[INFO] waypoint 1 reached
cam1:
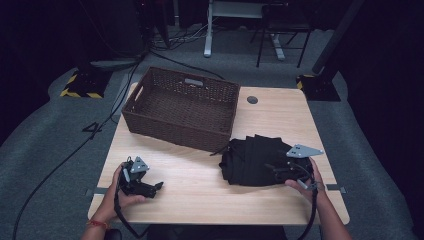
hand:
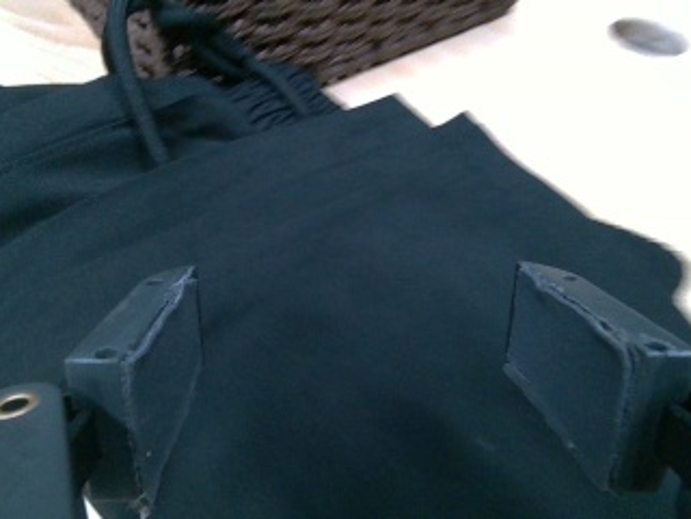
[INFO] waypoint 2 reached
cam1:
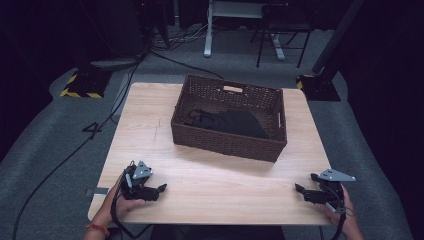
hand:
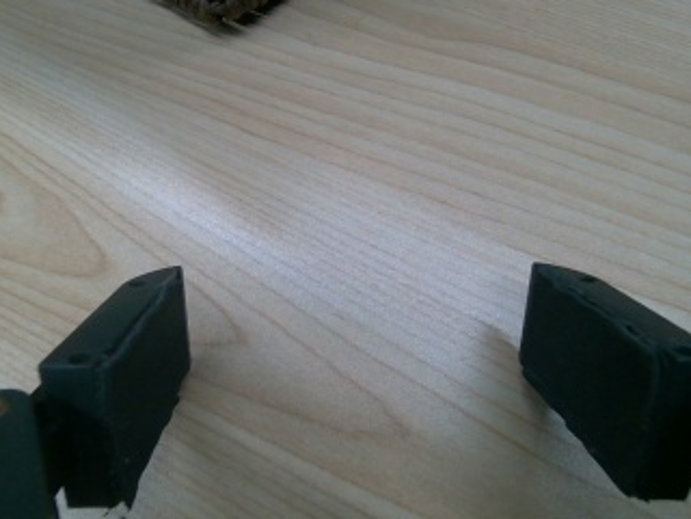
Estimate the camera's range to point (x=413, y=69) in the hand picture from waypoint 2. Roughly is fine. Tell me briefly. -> About 16 cm.
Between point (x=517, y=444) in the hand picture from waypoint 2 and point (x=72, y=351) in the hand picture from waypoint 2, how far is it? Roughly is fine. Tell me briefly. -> About 9 cm.
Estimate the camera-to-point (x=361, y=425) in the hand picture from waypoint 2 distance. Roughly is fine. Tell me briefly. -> Roughly 10 cm.
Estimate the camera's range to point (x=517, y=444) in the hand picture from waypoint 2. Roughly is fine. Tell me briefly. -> It's about 11 cm away.
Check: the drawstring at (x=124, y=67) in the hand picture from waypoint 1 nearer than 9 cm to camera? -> no
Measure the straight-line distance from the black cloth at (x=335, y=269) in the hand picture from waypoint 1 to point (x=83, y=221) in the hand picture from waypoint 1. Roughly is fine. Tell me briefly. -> Around 11 cm, point to point.
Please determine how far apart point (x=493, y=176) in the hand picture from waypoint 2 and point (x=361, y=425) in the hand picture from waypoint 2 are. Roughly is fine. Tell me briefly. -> That's roughly 8 cm.
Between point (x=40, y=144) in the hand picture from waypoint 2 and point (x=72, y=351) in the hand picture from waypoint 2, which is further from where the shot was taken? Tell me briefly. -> Probably point (x=40, y=144) in the hand picture from waypoint 2.
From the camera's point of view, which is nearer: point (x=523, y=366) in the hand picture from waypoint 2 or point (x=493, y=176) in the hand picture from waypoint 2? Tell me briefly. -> Point (x=523, y=366) in the hand picture from waypoint 2 is the nearer one.
